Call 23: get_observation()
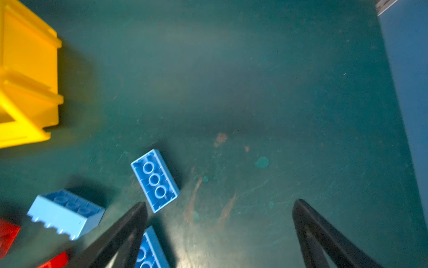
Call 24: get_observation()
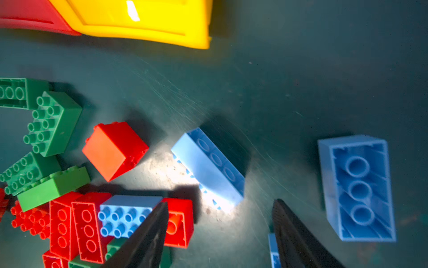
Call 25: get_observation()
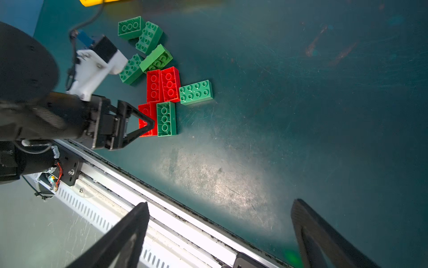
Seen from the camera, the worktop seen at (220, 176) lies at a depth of 0.28 m.
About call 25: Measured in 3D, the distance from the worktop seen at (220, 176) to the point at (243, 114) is 0.12 m.
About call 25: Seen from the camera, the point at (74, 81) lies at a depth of 0.20 m.
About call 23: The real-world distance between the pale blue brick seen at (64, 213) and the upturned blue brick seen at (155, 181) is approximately 0.10 m.
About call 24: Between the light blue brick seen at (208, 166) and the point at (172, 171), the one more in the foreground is the light blue brick seen at (208, 166).
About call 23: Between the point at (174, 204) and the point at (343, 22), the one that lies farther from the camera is the point at (343, 22).
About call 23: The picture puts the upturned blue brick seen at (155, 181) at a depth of 0.19 m.
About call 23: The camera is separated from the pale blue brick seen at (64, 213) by 0.17 m.
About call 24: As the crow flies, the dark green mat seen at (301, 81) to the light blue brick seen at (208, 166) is 0.10 m.
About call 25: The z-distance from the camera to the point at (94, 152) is 0.37 m.
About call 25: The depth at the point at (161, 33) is 0.34 m.
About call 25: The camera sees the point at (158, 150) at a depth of 0.32 m.
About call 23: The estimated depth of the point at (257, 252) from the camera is 0.20 m.
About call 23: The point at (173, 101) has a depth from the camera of 0.23 m.
